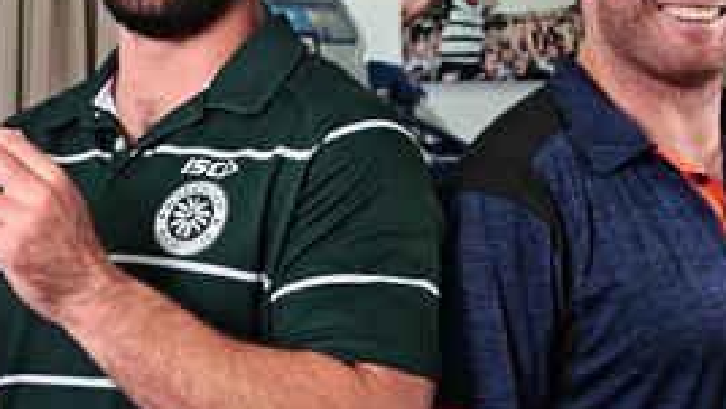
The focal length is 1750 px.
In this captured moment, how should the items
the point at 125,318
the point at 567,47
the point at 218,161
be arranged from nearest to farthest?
the point at 125,318, the point at 218,161, the point at 567,47

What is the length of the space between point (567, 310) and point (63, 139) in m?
0.49

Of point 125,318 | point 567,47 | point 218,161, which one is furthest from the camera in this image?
point 567,47

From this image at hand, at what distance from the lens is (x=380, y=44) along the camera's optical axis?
22.0ft

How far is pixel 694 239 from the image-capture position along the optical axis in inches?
63.9

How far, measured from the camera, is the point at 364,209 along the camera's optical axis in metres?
1.41

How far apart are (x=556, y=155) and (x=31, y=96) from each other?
3003 millimetres

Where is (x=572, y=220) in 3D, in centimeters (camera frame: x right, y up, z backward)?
(19, -1, -160)

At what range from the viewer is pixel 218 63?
1560 mm

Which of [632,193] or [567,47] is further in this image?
[567,47]

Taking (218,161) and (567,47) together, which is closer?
(218,161)

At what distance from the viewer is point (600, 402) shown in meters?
1.58

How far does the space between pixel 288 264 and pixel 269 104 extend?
157mm

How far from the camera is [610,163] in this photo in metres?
1.63

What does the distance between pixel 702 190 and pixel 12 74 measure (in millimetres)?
3071

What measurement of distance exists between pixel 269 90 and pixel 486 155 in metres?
0.26

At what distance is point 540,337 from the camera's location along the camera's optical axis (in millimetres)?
1559

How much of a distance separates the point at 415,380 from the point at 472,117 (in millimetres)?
5291

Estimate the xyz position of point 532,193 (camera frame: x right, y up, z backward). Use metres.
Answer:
(0.15, 0.01, -1.59)

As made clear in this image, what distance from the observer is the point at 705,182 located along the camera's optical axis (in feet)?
5.59

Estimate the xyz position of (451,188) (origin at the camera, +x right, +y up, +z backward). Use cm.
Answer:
(8, 2, -163)

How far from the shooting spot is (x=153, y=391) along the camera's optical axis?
4.10 feet
